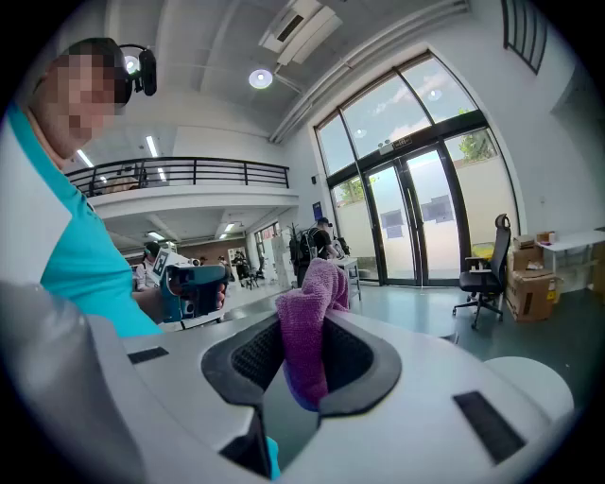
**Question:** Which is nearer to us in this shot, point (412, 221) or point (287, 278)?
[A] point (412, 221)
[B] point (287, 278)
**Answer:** A

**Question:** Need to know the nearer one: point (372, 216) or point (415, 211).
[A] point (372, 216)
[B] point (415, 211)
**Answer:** B

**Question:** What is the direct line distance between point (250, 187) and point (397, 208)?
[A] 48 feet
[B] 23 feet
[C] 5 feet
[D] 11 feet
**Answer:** D

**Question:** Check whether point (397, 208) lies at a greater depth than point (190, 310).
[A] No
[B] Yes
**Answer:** B

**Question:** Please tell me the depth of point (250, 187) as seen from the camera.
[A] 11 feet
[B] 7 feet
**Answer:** A

